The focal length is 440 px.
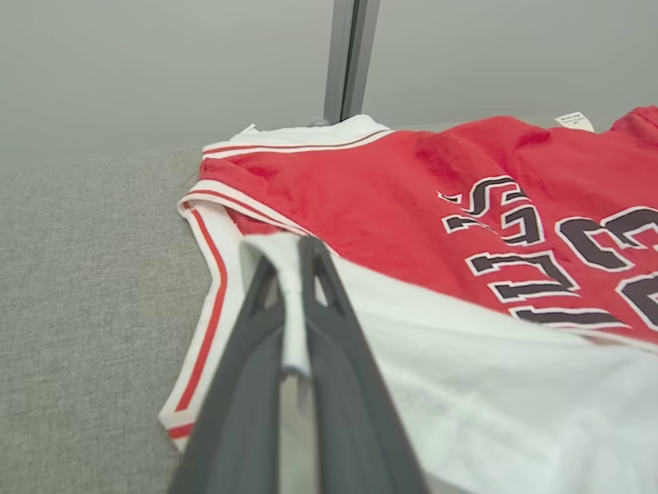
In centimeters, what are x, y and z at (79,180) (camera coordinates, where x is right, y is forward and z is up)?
(-16.5, 27.6, 4.4)

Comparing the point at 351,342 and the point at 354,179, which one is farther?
the point at 354,179

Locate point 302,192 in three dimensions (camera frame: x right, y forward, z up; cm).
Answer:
(-1.6, 26.3, 3.3)

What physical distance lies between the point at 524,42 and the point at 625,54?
217 millimetres

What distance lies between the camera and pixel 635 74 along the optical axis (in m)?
0.776

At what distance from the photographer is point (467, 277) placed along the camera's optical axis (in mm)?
211

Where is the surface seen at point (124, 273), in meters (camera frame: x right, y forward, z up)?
(-0.100, 0.209, -0.013)

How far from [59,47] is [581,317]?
58.8 centimetres

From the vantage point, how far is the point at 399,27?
600 millimetres

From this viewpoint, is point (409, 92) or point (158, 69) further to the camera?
point (409, 92)

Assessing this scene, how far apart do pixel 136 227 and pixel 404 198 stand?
15.7cm

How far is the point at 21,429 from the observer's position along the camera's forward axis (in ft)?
0.488

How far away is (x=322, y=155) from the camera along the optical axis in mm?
297

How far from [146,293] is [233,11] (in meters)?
0.451

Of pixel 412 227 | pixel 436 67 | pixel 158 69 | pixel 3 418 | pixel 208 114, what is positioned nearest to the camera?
pixel 3 418

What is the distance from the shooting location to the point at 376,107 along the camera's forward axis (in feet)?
2.209

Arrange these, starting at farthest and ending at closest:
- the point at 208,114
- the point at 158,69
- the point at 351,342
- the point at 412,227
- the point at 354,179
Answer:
the point at 208,114 → the point at 158,69 → the point at 354,179 → the point at 412,227 → the point at 351,342

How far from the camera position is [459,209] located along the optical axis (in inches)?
9.94

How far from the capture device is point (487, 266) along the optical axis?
21.8 cm

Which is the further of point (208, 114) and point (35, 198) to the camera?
point (208, 114)

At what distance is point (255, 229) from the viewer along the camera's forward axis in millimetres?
232

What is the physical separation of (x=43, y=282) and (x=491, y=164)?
0.865 ft

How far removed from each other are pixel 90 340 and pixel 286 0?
49.9cm
